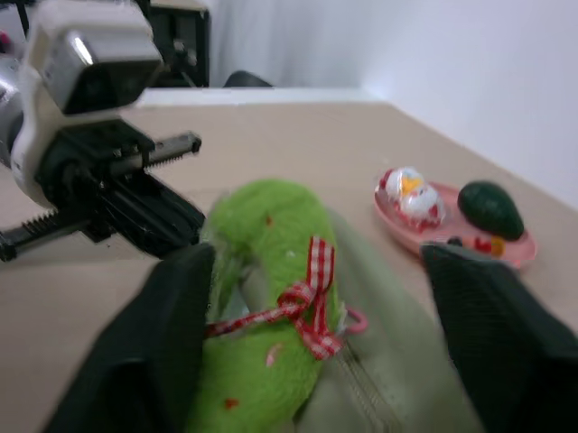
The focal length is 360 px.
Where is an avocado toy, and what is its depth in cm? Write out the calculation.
Pixel: (489, 207)
Opposite edges: (482, 230), (502, 190)
Span in pixels = sqrt((502 - 482)^2 + (230 - 190)^2) = 45 px
True span: about 5.7 cm
Depth = focal length * true span / span in pixels = 360 * 5.7 / 45 = 45.6 cm
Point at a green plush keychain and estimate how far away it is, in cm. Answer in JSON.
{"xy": [272, 225], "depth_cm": 11.1}
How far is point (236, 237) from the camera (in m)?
0.12
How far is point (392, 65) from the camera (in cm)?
81.9
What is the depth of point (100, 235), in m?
0.18
